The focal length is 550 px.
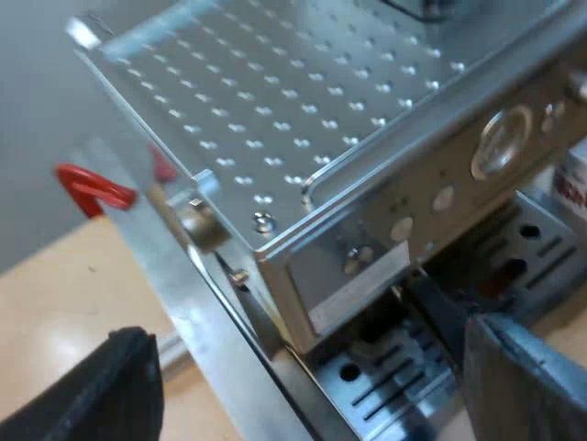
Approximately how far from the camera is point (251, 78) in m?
0.317

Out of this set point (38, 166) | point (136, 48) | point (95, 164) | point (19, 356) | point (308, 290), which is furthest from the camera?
point (38, 166)

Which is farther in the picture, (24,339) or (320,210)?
(24,339)

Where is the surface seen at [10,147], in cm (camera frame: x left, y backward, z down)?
(46.7, -90.4, -14.0)

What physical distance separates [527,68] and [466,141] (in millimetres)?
46

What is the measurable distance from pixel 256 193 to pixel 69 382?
0.177 meters

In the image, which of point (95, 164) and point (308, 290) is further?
point (95, 164)

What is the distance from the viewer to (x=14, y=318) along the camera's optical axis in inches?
26.33

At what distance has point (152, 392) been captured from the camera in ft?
0.367

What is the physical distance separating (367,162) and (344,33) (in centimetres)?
10.9

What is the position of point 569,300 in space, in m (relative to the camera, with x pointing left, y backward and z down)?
(-0.237, -0.497, 0.059)

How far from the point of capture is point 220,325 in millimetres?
545

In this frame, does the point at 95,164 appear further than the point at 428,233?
Yes

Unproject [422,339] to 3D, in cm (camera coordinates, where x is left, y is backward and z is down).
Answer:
(-10.6, -48.8, 9.2)

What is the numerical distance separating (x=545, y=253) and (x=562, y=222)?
0.040m

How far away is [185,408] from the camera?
0.557 m

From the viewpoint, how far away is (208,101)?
0.311 metres

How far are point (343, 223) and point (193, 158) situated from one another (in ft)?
0.283

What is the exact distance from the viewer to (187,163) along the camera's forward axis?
283 millimetres

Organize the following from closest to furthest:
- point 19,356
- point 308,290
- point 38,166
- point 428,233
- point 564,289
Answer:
1. point 308,290
2. point 428,233
3. point 564,289
4. point 19,356
5. point 38,166

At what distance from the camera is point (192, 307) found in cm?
56.5

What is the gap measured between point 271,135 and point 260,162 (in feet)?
0.062

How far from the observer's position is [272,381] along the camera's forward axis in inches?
19.64
